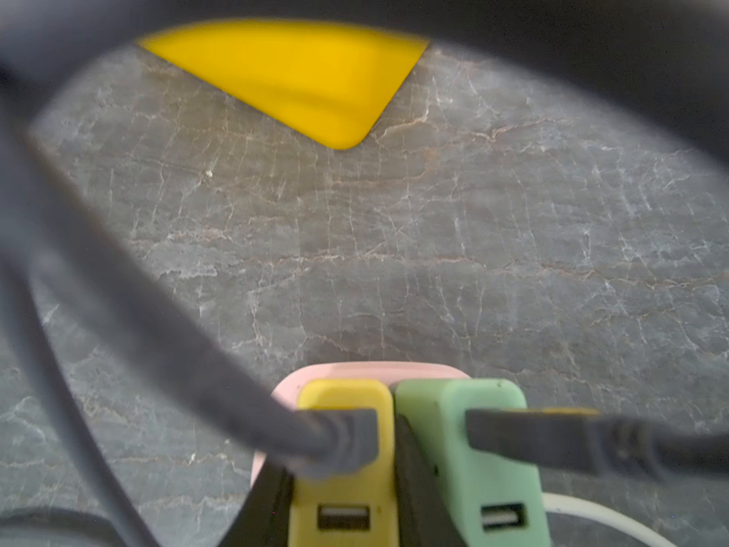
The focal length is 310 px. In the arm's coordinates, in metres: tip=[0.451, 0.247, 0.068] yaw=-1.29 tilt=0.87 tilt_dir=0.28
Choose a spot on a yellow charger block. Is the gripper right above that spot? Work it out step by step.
Yellow charger block: at (331, 504)
Where the gripper would land: (341, 441)
Offset right in the image ~ -0.002 m
Offset up in the image ~ -0.011 m
Image right, in the arm's axes = (cos(yaw), sin(yaw)) = (cos(-1.29), sin(-1.29)) = (0.277, -0.961)
Image up, in the arm's axes = (-sin(yaw), cos(yaw)) = (0.961, 0.277)
Move = offset right * image right + offset up * image up = -0.002 * (0.277, -0.961) + (-0.011) * (0.961, 0.277) = (-0.011, -0.001) m
Goal = tip + move = (0.451, 0.247) + (-0.011, -0.001) = (0.440, 0.246) m
Length of the move = sqrt((-0.011)**2 + (-0.001)**2) = 0.011 m
Lined up (within 0.02 m)? 0.011 < 0.02, so yes
